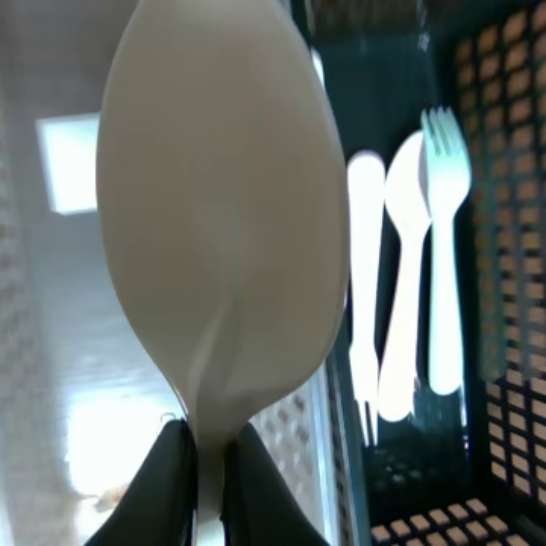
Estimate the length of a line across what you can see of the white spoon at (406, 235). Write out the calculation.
Actual span ≈ 15.6 cm
Edges: (401, 419), (410, 137)
Apparent span = √((410 − 401)² + (419 − 137)²) = 282 px
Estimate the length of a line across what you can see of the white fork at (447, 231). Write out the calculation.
Actual span ≈ 15.7 cm
Edges: (444, 109), (453, 391)
Apparent span = √((453 − 444)² + (391 − 109)²) = 282 px
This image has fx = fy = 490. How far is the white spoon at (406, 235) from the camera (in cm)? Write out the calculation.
Distance from the camera = focal length × actual span ÷ apparent span = 490 × 15.6 ÷ 282 = 27.1 cm
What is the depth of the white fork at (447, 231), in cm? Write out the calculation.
Distance from the camera = focal length × actual span ÷ apparent span = 490 × 15.7 ÷ 282 = 27.3 cm
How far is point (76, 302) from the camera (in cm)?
24.8
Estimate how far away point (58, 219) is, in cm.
24.2
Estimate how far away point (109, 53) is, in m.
0.238
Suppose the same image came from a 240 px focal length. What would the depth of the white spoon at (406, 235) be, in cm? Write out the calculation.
Distance from the camera = focal length × actual span ÷ apparent span = 240 × 15.6 ÷ 282 = 13.3 cm
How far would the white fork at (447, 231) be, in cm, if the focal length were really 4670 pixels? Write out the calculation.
Distance from the camera = focal length × actual span ÷ apparent span = 4670 × 15.7 ÷ 282 = 260.0 cm
